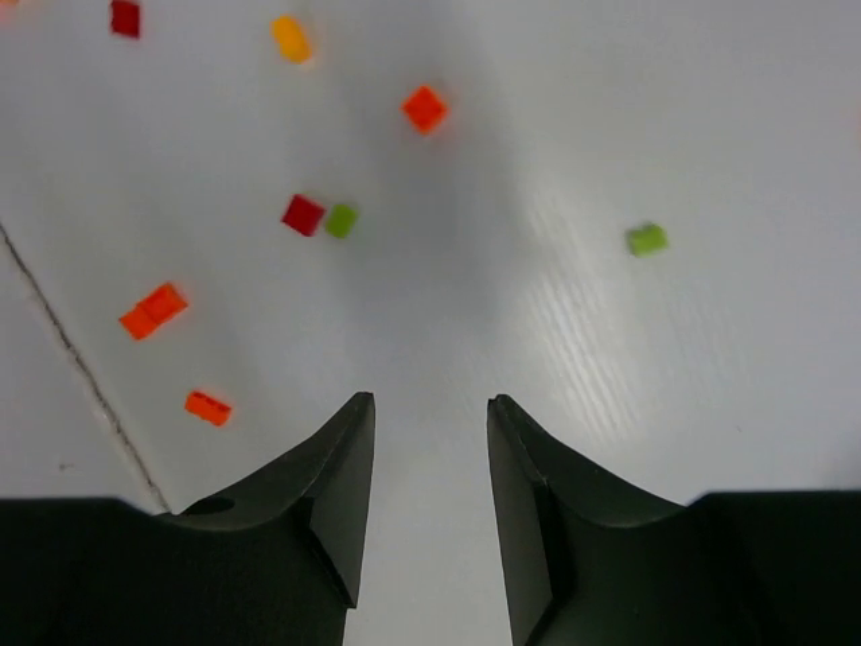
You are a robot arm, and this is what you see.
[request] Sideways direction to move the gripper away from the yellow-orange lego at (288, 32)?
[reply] right
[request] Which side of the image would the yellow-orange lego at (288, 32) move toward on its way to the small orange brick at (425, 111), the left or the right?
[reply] right
